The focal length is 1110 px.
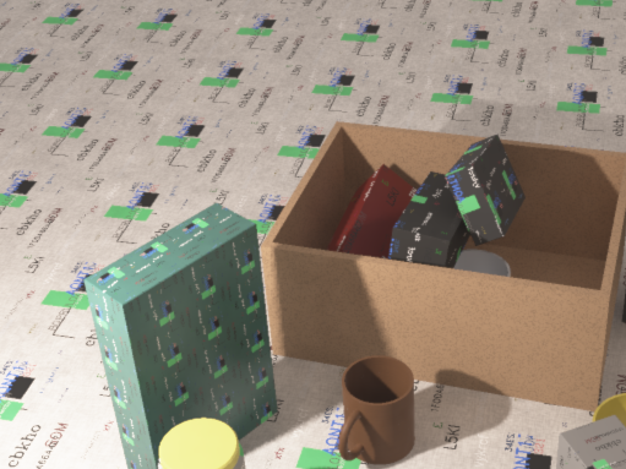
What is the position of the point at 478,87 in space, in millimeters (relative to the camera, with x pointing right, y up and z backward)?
(289, 257, -1936)

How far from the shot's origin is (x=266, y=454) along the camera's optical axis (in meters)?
1.264

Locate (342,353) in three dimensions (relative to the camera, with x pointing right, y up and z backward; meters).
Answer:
(0.036, -0.146, -1.363)

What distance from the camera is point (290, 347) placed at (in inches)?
54.53

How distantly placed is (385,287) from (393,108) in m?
0.678

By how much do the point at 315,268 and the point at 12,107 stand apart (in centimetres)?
92.2

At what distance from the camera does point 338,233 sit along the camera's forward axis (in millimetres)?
1449

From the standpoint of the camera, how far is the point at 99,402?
1.352 meters

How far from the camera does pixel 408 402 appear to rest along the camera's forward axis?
3.961ft

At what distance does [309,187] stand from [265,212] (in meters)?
0.255

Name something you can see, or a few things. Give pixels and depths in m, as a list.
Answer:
- box [185,334]: 1.145 m

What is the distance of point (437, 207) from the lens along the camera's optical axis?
1.351m

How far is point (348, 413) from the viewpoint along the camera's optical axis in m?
1.222

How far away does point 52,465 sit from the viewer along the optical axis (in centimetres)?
127.1
